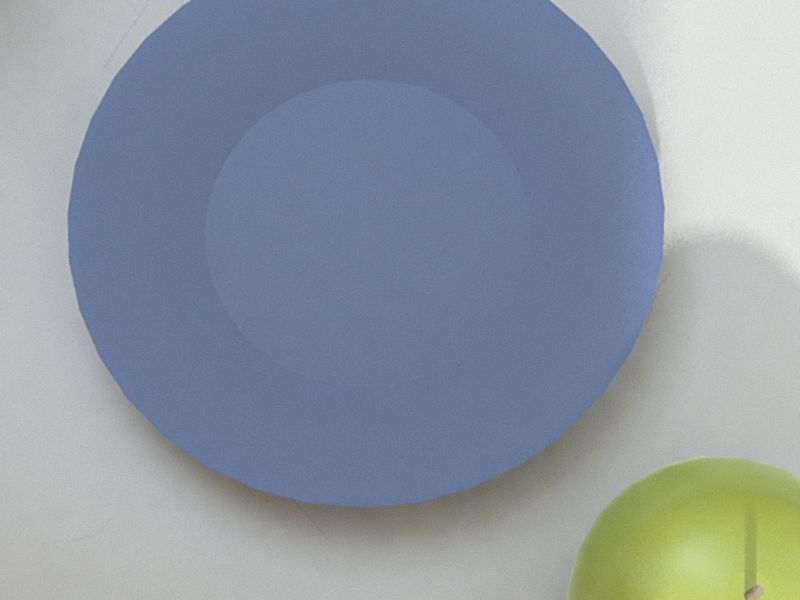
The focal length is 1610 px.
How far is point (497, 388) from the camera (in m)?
0.429
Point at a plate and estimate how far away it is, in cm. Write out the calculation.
Position in the image: (365, 238)
Endpoints: (69, 253), (662, 253)
Apparent size = 662 - 69 = 593 px
Actual size ~ 15.9 cm
Depth = focal length * actual size / apparent size = 1610 * 15.9 / 593 = 43.2 cm
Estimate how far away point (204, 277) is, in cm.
44.7
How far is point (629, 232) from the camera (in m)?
0.435
